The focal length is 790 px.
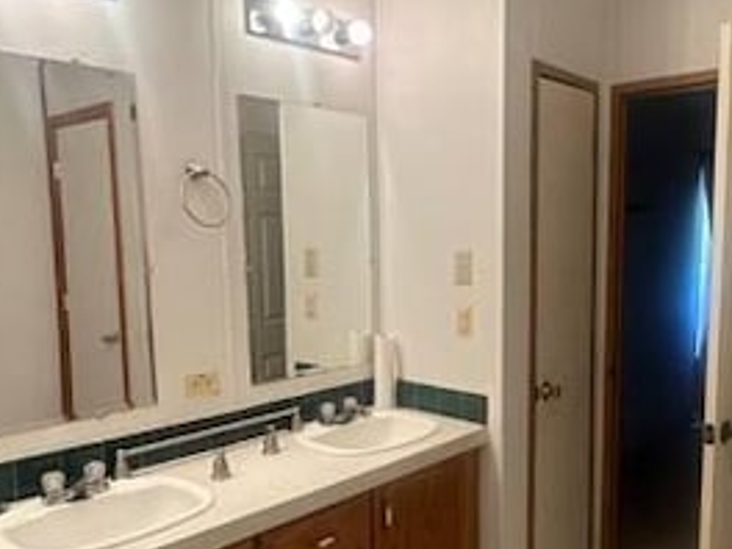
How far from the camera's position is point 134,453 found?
2298mm

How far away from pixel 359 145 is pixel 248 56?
53 cm

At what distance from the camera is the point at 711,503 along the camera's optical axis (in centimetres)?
204

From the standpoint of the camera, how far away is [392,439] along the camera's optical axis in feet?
8.78

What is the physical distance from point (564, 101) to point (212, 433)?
1647 mm

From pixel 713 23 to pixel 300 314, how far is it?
5.71 ft

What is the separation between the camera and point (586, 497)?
3.07 metres

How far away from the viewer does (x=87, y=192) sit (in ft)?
7.43

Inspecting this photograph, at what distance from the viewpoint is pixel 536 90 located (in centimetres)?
264

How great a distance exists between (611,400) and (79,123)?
2137 millimetres

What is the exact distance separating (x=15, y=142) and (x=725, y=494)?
2.11 meters

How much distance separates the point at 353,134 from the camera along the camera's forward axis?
290 centimetres

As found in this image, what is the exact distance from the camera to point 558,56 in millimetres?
2741

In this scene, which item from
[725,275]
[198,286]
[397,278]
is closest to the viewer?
[725,275]

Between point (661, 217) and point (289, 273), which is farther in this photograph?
point (661, 217)

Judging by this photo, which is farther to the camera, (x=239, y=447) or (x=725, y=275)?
(x=239, y=447)

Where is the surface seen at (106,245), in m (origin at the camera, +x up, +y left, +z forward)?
(0.07, 0.71, 2.30)

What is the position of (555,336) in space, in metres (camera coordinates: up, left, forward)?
(-0.23, -0.71, 2.83)

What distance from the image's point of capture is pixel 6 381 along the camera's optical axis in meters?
2.13

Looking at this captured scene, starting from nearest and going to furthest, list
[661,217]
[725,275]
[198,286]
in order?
[725,275], [198,286], [661,217]

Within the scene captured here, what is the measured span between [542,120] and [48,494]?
188cm

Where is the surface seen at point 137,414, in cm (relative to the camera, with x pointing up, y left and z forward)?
(-41, 65, 234)

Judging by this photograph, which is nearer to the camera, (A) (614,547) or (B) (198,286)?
(B) (198,286)
